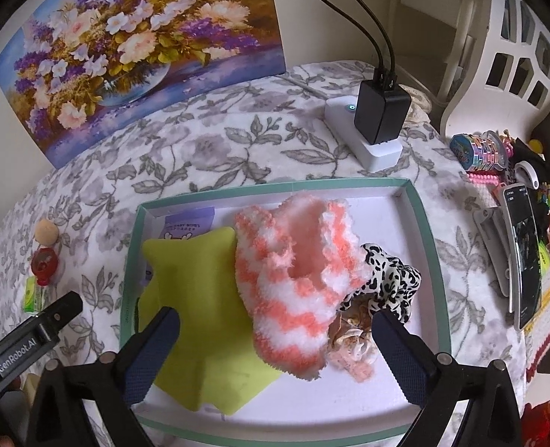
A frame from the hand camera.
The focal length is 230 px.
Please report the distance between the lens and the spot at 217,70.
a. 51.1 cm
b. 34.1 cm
b.
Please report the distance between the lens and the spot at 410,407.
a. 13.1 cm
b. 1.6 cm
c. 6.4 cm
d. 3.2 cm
a.
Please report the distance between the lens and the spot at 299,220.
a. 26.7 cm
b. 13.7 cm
b.
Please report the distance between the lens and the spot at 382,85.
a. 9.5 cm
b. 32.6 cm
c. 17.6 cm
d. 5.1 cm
c.
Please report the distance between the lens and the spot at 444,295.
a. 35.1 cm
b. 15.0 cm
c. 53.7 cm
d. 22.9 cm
b.
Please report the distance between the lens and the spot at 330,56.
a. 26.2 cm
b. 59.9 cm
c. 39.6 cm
c.
